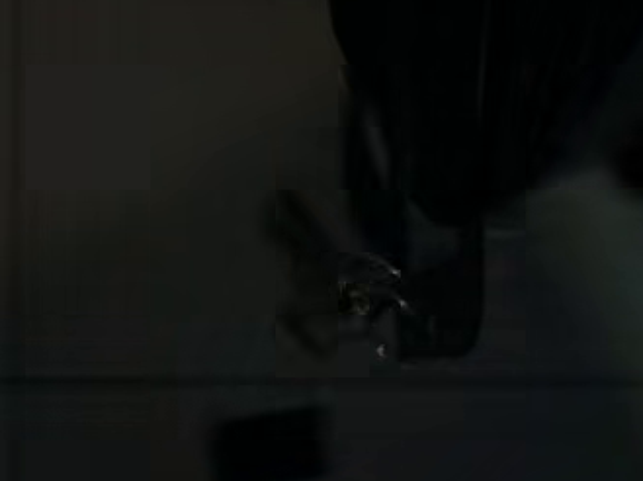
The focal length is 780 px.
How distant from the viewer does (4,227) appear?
0.678 metres

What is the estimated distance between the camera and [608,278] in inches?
26.51

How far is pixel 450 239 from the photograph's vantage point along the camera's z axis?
0.095m

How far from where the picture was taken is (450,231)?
94 mm

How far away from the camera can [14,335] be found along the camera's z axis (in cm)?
68.0

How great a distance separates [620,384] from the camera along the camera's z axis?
67.3cm
